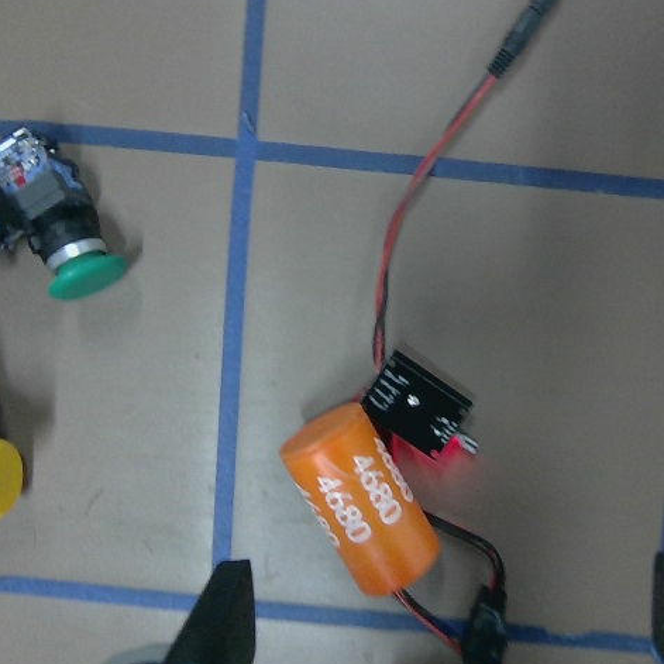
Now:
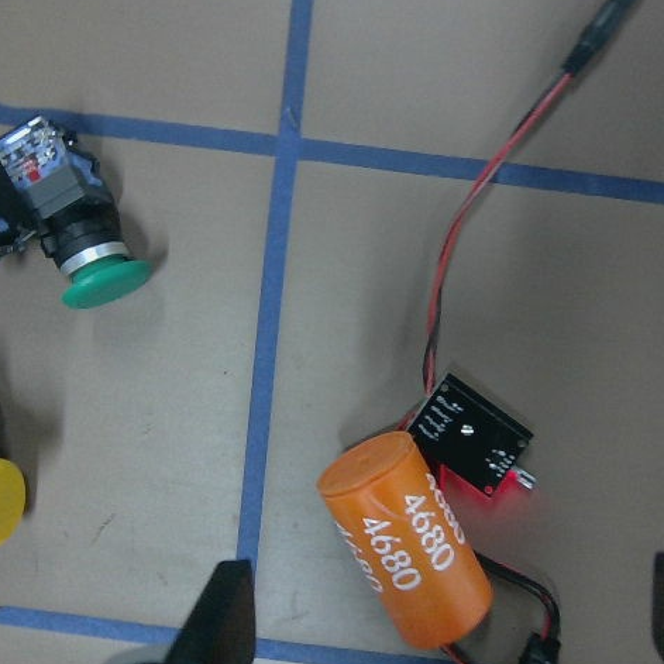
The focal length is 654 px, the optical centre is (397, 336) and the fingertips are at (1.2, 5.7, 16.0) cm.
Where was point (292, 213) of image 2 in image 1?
[252, 209]
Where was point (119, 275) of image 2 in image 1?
[98, 268]
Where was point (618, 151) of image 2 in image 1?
[541, 144]
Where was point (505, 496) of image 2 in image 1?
[450, 460]
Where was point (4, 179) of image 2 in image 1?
out of view
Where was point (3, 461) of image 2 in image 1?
[2, 441]
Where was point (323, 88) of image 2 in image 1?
[276, 95]
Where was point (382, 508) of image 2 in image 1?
[335, 468]
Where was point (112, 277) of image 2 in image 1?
[91, 270]
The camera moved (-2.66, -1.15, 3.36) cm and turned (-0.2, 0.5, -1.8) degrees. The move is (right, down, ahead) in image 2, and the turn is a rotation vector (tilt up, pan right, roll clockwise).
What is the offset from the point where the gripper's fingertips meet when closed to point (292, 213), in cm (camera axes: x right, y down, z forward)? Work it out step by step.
In image 1: (252, 209)
Lens distortion: small
Corrected for the turn = (252, 209) rotated by (0.2, -0.5, 1.8) degrees = (250, 202)
Disparity in x = 250 - 292 = -42 px
Pixels from centre = 250 - 397 = -147 px
Depth = (focal length * move right - pixels from centre * move ahead) / disparity = (654 * (-2.66) - (-147) * 3.36) / (-42) = (-1739.64 - (-493.92)) / (-42) = -1245.72 / (-42) = 29.7 cm
Right of the camera = (x - centre x) * depth / focal length = (292 - 397) * 29.7 / 654 = -4.8 cm
Down from the camera = (y - centre y) * depth / focal length = (213 - 336) * 29.7 / 654 = -5.6 cm
Offset = (right, down, depth) - fingertips = (-4.8, -5.6, 29.7) - (1.2, 5.7, 16.0) = (-6.0, -11.3, 13.7) cm
Between the fingers? no
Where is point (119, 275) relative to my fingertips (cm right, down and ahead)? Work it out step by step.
In image 1: (98, 268)
Lens distortion: small
Corrected for the turn = (98, 268) rotated by (0.2, -0.5, 1.8) degrees = (93, 256)
Disparity in x = 93 - 119 = -26 px
Pixels from centre = 93 - 397 = -304 px
Depth = (focal length * move right - pixels from centre * move ahead) / disparity = (654 * (-2.66) - (-304) * 3.36) / (-26) = (-1739.64 - (-1021.44)) / (-26) = -718.2 / (-26) = 27.6 cm
Right of the camera = (x - centre x) * depth / focal length = (119 - 397) * 27.6 / 654 = -11.7 cm
Down from the camera = (y - centre y) * depth / focal length = (275 - 336) * 27.6 / 654 = -2.6 cm
Offset = (right, down, depth) - fingertips = (-11.7, -2.6, 27.6) - (1.2, 5.7, 16.0) = (-12.9, -8.3, 11.6) cm
Between the fingers? no
